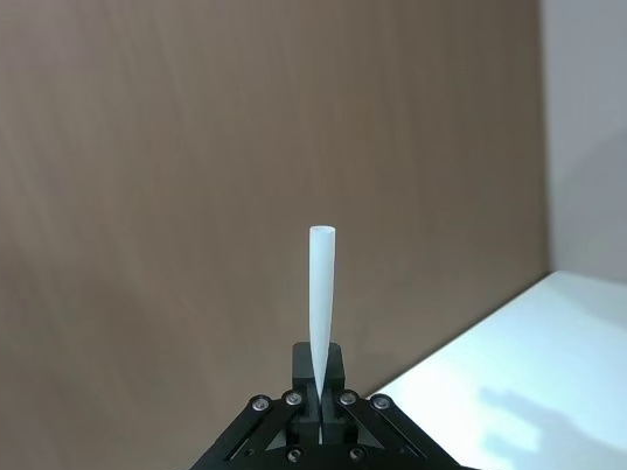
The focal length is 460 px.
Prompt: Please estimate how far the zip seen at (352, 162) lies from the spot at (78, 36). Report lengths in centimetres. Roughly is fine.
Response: This image doesn't seem to have a zip in it.

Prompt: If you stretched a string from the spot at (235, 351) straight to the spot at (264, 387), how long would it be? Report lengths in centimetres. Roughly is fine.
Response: 7 cm.

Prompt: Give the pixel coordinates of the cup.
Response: I can't find the cup in this picture.

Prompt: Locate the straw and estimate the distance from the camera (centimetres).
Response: (320, 287), 16 cm

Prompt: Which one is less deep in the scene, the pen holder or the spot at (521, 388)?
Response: I don't see a pen holder.

